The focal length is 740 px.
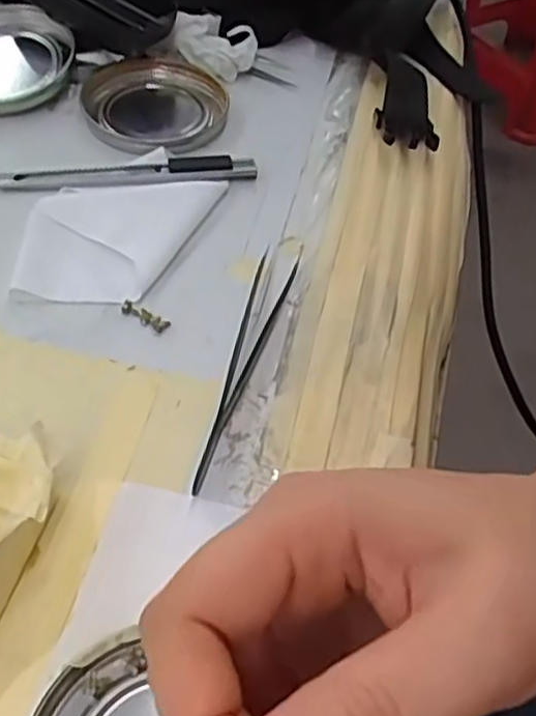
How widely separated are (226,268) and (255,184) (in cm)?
6.5

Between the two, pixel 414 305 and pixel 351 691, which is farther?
pixel 414 305

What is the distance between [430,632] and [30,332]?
8.40 inches

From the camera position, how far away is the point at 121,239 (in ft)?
1.10

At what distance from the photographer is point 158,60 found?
0.43 metres

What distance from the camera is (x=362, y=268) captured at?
0.34 metres

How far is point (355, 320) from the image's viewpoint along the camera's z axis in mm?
317

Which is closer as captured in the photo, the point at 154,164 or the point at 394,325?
the point at 394,325

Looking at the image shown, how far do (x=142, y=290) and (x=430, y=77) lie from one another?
9.33 inches

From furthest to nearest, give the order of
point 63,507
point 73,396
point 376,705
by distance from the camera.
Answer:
point 73,396
point 63,507
point 376,705

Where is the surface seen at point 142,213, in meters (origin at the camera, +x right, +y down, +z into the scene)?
(-0.059, -0.068, 0.346)

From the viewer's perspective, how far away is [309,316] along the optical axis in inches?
12.65

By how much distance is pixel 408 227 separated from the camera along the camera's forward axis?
0.35 metres

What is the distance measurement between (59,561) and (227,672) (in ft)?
0.38

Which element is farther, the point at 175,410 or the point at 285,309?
the point at 285,309

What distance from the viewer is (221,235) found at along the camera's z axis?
1.144 ft

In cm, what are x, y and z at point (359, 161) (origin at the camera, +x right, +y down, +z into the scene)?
(4.8, -10.3, 38.6)

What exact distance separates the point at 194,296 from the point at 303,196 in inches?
3.63

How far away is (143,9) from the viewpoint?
0.42 m

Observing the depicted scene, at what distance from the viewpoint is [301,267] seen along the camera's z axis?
0.34m

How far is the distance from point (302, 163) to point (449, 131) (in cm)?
9.3

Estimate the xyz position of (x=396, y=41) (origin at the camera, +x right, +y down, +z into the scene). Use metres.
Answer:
(0.076, -0.185, 0.430)

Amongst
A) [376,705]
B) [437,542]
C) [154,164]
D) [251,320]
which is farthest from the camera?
[154,164]
